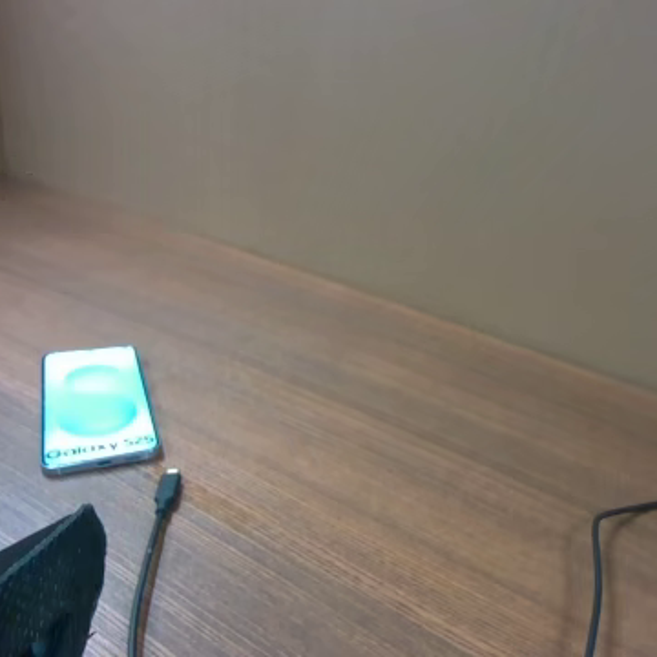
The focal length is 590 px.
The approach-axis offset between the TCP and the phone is 26.3 centimeters.
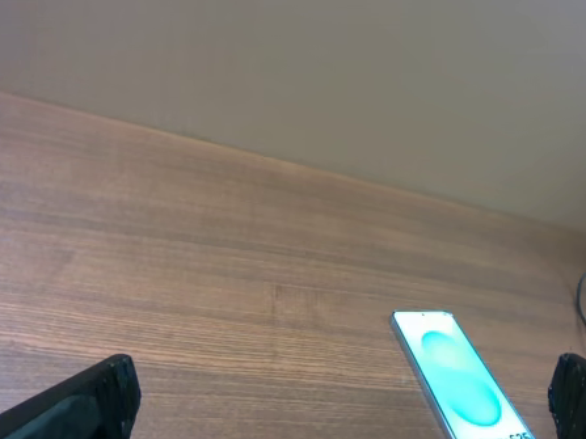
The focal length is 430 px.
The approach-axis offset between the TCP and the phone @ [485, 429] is 14.1 centimeters.
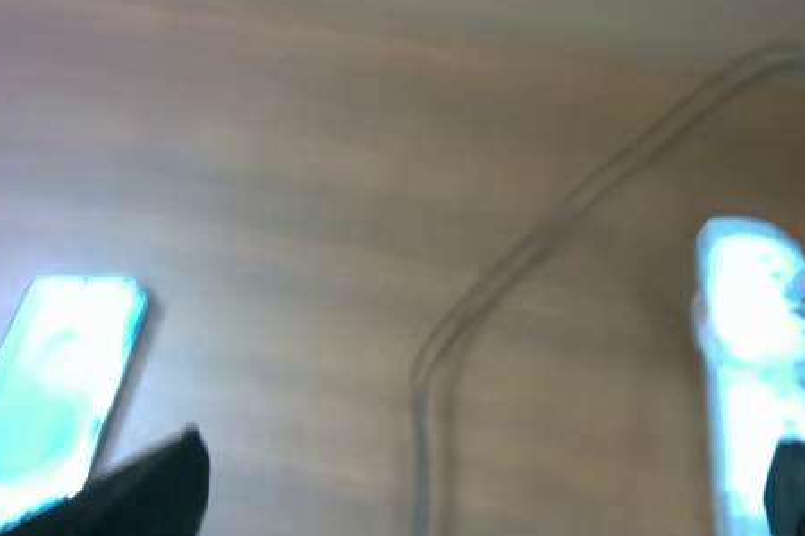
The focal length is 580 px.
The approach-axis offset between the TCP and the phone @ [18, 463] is 15.5 centimeters.
